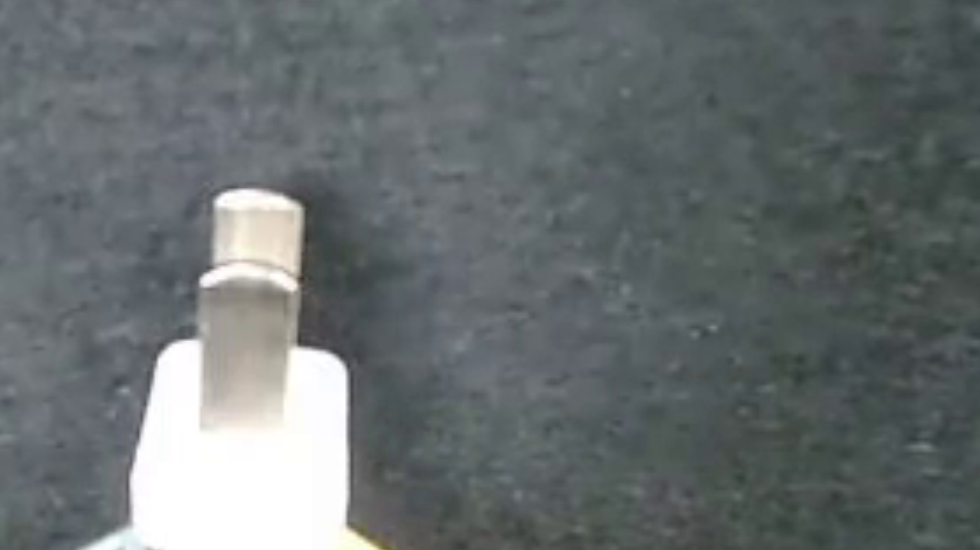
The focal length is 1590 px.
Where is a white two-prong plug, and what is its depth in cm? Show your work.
Location: (236, 509)
Edges: (131, 514), (344, 514)
Size in the image = 344 - 131 = 213 px
True size ≈ 1.6 cm
Distance = focal length · true size / size in the image = 1590 · 1.6 / 213 = 11.9 cm
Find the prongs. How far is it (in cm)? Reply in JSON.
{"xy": [250, 299], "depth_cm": 11.0}
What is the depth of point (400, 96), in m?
0.12
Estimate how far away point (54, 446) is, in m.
0.13
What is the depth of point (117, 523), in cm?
13.7
